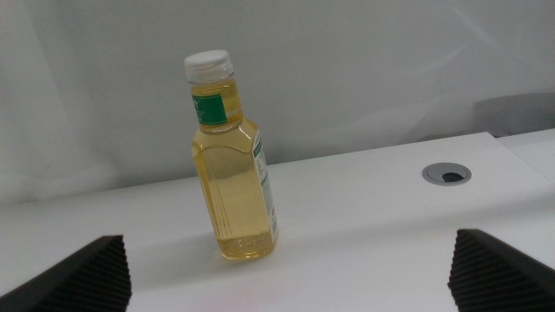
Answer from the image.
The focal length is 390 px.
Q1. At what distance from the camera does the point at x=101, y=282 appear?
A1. 0.103 metres

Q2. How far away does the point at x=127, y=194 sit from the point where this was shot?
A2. 0.568 metres

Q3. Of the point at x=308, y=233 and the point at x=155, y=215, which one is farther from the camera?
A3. the point at x=155, y=215

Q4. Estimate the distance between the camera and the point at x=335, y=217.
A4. 0.441 metres

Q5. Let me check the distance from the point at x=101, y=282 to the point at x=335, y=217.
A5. 0.359 metres

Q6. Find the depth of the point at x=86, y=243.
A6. 0.470 metres

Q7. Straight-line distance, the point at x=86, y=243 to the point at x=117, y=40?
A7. 0.258 metres

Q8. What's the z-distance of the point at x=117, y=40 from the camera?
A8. 0.507 metres

